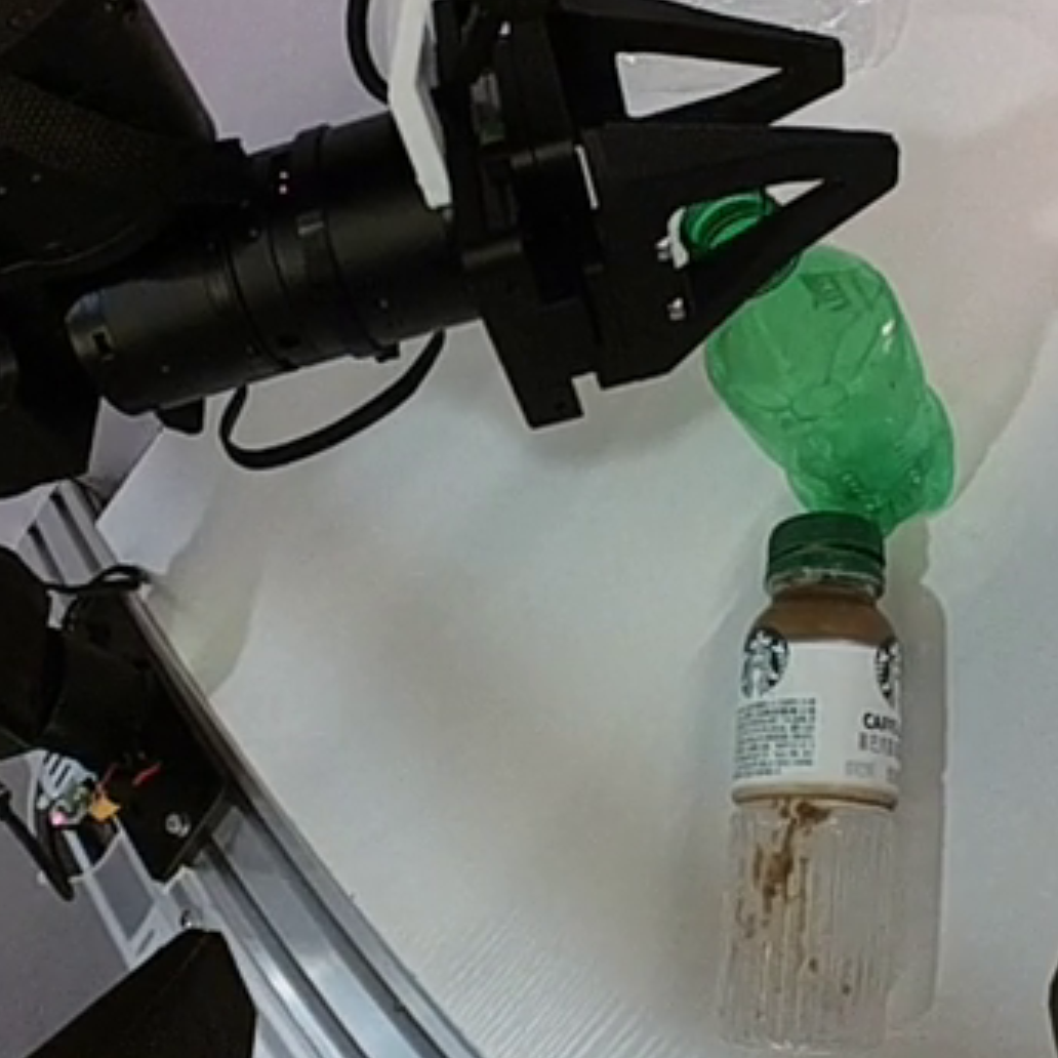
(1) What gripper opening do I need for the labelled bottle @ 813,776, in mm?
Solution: 50 millimetres
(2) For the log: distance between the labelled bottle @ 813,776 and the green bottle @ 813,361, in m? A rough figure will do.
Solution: 0.12 metres
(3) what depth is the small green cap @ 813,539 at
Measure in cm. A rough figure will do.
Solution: 34 centimetres
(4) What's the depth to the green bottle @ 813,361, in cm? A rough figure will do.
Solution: 29 centimetres
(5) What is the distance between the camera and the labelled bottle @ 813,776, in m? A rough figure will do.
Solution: 0.30 metres
